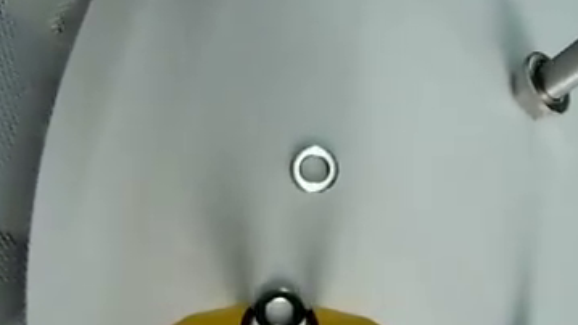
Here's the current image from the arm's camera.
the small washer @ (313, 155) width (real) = 18 millimetres
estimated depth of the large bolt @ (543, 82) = 124 millimetres
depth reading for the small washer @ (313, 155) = 134 millimetres
